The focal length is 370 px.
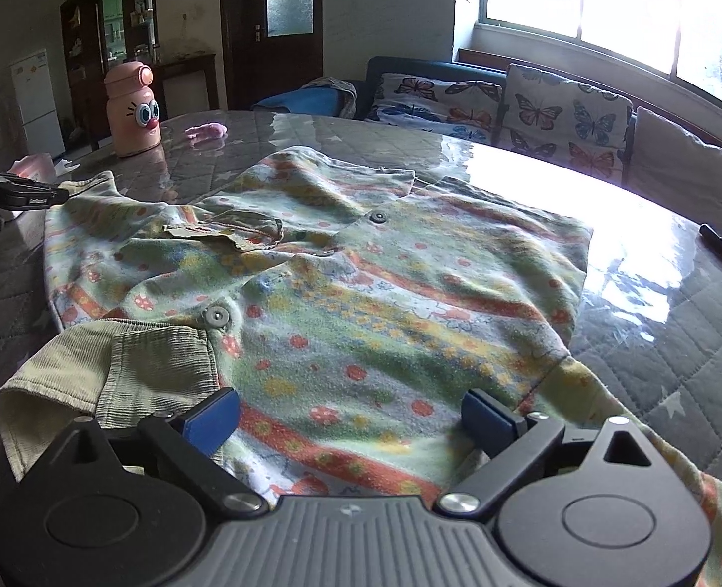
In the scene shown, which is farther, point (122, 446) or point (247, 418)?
point (247, 418)

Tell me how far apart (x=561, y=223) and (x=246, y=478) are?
0.31m

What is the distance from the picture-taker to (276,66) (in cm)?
230.1

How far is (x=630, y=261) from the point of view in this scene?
27.1cm

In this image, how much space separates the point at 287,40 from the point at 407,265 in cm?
267.3

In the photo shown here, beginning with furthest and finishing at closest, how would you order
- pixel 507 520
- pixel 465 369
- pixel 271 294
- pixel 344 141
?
pixel 344 141
pixel 271 294
pixel 465 369
pixel 507 520

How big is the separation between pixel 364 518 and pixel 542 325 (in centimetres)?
16.7

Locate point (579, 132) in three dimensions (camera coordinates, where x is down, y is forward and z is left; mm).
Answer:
(-708, 1302, -958)

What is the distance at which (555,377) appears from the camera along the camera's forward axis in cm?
15.7

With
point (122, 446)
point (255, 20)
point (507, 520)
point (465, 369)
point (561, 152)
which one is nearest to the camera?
point (507, 520)

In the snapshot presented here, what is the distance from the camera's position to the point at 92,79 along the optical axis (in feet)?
9.93

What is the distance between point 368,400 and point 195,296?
0.12 m

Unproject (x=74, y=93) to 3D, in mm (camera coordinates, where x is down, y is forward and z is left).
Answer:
(-2624, 3115, 3636)

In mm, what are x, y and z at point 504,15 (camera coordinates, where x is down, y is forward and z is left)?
(-1902, 1848, -989)

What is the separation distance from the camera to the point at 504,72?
151.2 cm

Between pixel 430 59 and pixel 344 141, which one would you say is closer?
pixel 344 141

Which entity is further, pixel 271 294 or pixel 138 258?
pixel 138 258

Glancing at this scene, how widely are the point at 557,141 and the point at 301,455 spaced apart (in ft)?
5.51

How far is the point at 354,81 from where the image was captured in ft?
5.67

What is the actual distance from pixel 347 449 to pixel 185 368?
3.36 inches

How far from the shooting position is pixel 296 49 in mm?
2168

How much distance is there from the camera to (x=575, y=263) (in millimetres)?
246

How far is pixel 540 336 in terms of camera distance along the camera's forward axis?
0.582 ft
